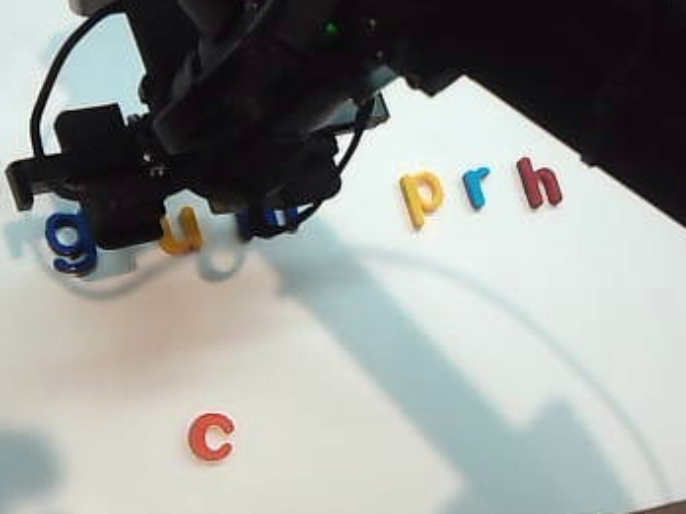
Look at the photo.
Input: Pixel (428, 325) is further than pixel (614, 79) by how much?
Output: by 30.6 centimetres
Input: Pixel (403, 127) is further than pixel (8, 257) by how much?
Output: by 9.0 centimetres
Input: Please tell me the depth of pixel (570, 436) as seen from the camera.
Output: The camera is 50.2 centimetres from pixel (570, 436).
